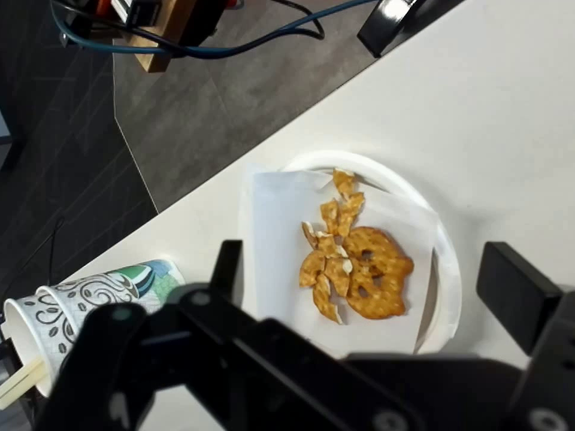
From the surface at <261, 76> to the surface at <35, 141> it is 2.42 metres.
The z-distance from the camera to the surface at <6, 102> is 3.34 metres.
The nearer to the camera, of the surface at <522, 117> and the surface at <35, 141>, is the surface at <522, 117>.
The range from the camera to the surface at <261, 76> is 1.54 metres.
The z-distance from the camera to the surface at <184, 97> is 1.87 metres.
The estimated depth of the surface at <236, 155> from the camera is 1.74 metres.
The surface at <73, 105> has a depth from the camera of 2.63 metres.
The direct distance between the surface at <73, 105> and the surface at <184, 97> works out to 1.14 metres.
